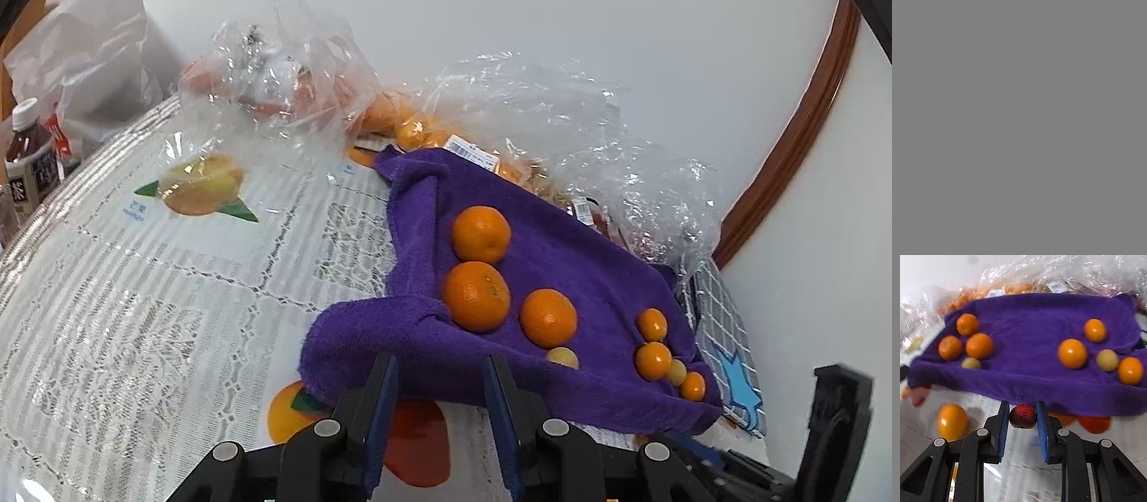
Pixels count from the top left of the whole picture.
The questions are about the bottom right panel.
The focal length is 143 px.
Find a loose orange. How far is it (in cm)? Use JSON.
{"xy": [952, 421], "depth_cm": 12.2}
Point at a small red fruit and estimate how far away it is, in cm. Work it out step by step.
Location: (1022, 416)
Endpoints: (1016, 427), (1031, 405)
Apparent size = sqrt((1031 - 1016)^2 + (427 - 405)^2) = 27 px
Actual size ≈ 2.2 cm
Distance = focal length * actual size / apparent size = 143 * 2.2 / 27 = 11.7 cm
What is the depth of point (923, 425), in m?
0.148
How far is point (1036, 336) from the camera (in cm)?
21.5
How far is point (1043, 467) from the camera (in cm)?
10.4
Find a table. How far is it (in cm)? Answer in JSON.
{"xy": [1124, 445], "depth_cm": 9.7}
